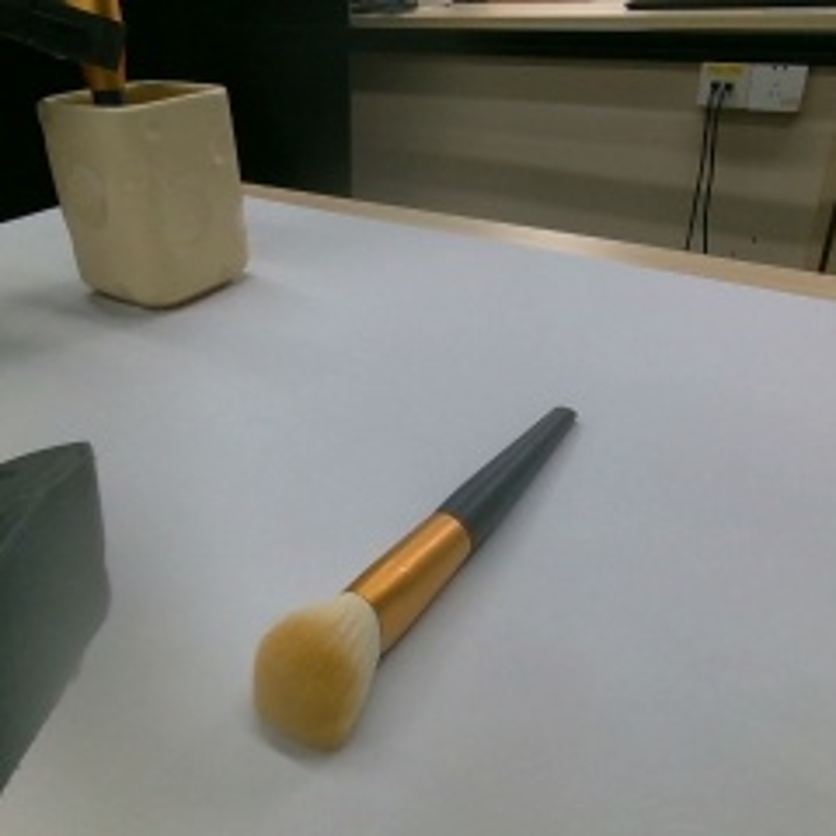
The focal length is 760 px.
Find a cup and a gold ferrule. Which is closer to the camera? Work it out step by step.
Cup: pixel (144, 165), depth ≈ 38.2 cm
Gold ferrule: pixel (405, 576), depth ≈ 20.8 cm
Depths: 20.8 < 38.2
Closer to the camera: gold ferrule
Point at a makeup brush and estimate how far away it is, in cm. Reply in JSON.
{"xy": [325, 646], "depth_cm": 17.8}
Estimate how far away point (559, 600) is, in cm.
22.0
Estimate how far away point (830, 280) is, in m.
0.467
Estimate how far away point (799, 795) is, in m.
0.165
